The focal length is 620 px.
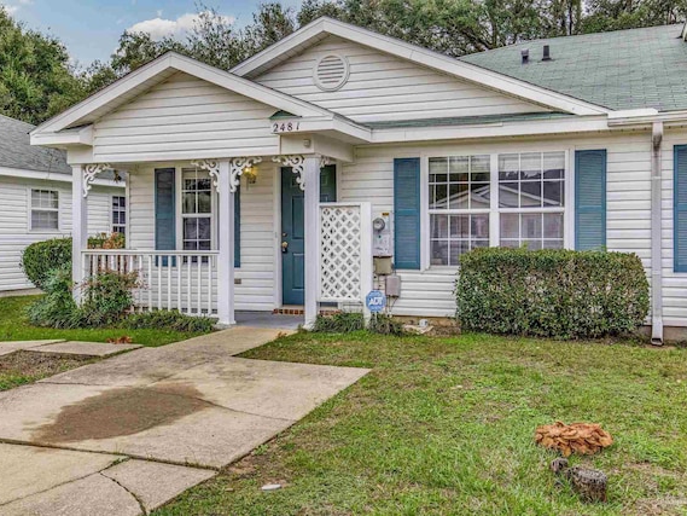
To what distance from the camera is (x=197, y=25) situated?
82.7 ft

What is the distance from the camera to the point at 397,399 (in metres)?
4.71

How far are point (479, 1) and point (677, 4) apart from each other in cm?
681

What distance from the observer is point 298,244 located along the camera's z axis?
946 cm

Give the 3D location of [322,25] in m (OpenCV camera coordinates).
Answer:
(-0.31, -3.44, 9.17)

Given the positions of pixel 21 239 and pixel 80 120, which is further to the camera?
pixel 21 239

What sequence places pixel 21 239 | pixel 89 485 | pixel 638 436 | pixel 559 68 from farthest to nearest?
pixel 21 239
pixel 559 68
pixel 638 436
pixel 89 485

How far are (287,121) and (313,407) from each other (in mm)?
4111

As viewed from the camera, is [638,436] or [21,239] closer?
[638,436]

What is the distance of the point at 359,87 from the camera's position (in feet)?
30.4

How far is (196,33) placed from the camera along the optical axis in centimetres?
2521

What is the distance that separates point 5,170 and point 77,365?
855cm

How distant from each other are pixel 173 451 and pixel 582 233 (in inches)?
237

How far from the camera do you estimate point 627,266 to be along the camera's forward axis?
7.18 m

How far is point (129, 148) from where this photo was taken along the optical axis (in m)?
8.55

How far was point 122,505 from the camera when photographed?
2862 millimetres

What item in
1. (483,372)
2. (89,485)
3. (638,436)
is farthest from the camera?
(483,372)

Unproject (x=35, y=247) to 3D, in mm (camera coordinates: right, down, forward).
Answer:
(-6084, -215, 12072)

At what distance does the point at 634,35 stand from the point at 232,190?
8387 mm

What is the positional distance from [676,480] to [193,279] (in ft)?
24.8

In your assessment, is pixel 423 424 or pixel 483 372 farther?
pixel 483 372

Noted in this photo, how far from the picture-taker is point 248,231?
380 inches

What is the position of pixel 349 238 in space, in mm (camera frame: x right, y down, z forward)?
(77, -252, 8050)
